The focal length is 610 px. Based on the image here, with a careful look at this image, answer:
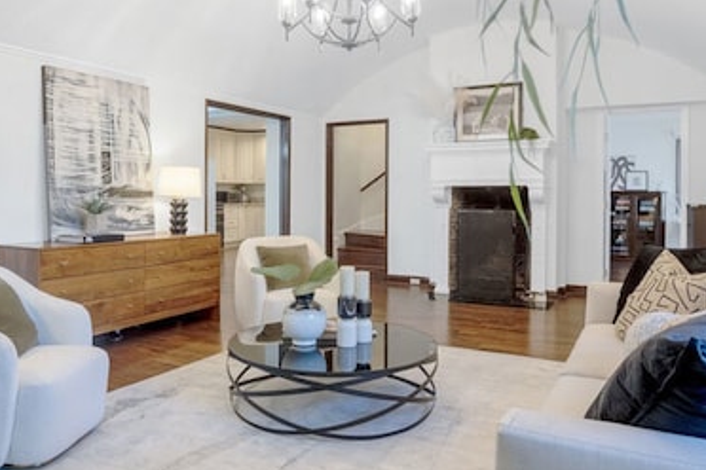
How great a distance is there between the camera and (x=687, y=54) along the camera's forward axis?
570 cm

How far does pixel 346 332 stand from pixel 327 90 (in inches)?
194

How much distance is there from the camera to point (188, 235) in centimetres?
511

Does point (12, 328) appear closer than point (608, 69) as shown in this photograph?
Yes

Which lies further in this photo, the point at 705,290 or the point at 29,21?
the point at 29,21

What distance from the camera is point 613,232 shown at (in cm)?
1000

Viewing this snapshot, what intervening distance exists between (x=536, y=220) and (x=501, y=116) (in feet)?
3.70

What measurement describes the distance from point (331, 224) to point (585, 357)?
5.74 meters

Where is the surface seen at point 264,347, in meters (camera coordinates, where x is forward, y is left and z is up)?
(3.11, 0.45, -0.56)

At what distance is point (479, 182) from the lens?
6.50 metres

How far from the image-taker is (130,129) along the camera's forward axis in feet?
16.9

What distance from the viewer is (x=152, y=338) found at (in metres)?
4.63

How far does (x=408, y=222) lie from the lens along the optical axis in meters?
7.42

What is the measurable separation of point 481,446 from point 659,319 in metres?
0.97

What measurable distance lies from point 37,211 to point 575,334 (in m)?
4.24

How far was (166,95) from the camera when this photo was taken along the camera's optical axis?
556 centimetres

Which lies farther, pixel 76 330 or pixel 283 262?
pixel 283 262

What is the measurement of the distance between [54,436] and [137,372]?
127 cm

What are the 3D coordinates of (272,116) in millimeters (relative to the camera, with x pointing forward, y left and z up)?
(7271, 987, 1449)

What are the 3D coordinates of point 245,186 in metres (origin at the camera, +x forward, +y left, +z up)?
(11.54, 2.07, 0.94)

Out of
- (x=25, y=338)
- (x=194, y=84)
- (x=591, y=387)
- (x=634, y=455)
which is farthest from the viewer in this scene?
(x=194, y=84)

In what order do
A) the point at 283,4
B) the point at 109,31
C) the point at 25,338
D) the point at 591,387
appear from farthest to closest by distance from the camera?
the point at 109,31, the point at 283,4, the point at 25,338, the point at 591,387

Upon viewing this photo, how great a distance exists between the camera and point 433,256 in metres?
6.94
